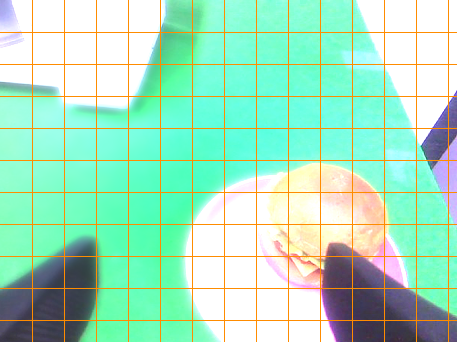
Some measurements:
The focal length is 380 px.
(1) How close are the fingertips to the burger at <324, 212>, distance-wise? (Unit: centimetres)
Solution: Approx. 21.2 centimeters
